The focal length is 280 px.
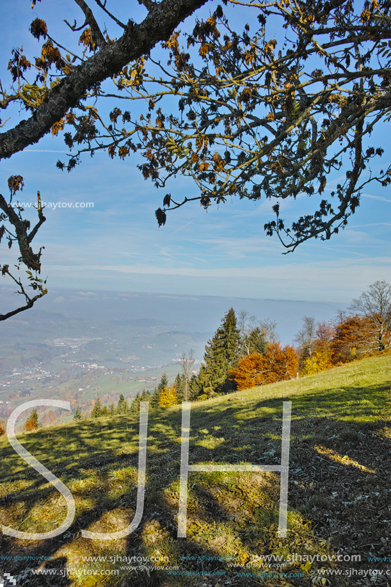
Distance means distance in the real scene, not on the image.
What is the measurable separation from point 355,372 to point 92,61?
18856 mm

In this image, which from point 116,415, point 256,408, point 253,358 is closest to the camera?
point 256,408

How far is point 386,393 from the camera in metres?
9.38

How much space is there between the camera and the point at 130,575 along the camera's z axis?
2.90 m

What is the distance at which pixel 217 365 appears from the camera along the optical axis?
41562 millimetres

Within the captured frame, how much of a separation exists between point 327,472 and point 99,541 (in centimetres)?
344

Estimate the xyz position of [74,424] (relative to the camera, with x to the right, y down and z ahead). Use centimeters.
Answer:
(-762, 827, 1770)

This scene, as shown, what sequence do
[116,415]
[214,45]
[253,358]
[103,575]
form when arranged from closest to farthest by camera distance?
[103,575] → [214,45] → [116,415] → [253,358]

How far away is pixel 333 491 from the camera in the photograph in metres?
3.95

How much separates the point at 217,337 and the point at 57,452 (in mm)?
32309

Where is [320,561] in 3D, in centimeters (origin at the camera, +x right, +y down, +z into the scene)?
(128, 275, 289)

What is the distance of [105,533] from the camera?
350cm

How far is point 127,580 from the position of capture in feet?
9.28

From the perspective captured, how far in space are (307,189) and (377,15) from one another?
2393 mm

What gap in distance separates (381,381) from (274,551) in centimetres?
1108

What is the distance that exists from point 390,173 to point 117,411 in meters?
59.4

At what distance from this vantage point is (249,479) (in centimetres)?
439

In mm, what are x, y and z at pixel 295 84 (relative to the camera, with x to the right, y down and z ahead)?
(1606, -3367, 4520)

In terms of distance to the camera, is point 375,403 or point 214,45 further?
point 375,403

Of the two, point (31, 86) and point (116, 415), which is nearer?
point (31, 86)

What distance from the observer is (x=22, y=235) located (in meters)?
2.58

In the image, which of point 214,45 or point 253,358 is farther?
point 253,358

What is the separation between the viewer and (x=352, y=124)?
434 centimetres
